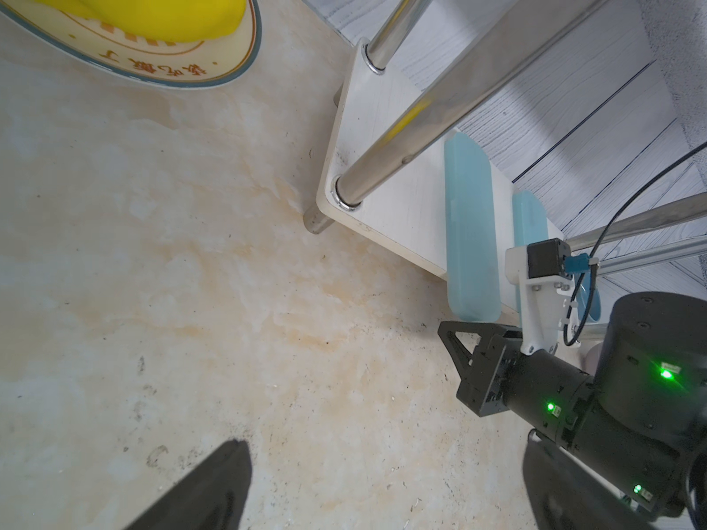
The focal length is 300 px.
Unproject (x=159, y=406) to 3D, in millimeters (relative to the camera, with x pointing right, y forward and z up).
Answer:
(-128, 206, -89)

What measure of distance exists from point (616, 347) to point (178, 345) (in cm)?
27.3

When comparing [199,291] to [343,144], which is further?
[343,144]

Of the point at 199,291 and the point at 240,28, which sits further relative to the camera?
the point at 240,28

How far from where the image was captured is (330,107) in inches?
13.96

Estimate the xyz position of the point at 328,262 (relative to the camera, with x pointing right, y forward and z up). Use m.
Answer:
(-0.024, 0.304, 0.001)

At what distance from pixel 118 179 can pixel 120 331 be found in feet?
0.325

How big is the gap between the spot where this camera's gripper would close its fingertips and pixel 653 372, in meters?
0.139

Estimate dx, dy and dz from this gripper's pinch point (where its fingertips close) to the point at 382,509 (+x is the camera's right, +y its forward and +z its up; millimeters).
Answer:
(19, 175, -160)

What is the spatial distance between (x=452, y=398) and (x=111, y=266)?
13.97 inches

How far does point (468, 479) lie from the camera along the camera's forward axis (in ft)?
1.109

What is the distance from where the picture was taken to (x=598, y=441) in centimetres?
16.5

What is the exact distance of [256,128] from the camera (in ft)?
0.970

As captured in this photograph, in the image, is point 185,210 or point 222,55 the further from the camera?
point 222,55

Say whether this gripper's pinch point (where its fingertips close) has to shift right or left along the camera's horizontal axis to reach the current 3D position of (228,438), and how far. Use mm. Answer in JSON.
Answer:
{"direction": "left", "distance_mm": 99}

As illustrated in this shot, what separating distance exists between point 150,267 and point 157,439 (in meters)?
0.108

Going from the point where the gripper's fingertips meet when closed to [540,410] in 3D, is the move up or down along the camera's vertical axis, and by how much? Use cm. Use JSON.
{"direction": "down", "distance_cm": 4.1}

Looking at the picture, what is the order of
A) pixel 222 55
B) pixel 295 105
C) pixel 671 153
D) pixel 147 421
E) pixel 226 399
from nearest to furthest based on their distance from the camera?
pixel 147 421
pixel 226 399
pixel 222 55
pixel 295 105
pixel 671 153

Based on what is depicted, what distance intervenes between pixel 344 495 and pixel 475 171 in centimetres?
35.0

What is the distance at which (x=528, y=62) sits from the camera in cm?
13.4

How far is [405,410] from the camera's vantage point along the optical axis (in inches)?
12.27

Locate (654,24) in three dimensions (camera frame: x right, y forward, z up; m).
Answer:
(0.365, 0.345, 0.274)

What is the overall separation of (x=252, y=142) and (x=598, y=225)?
768mm

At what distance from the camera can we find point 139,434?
0.196 metres

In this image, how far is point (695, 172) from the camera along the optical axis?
1.611 ft

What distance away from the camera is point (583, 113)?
455 millimetres

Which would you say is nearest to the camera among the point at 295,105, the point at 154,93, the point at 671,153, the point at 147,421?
the point at 147,421
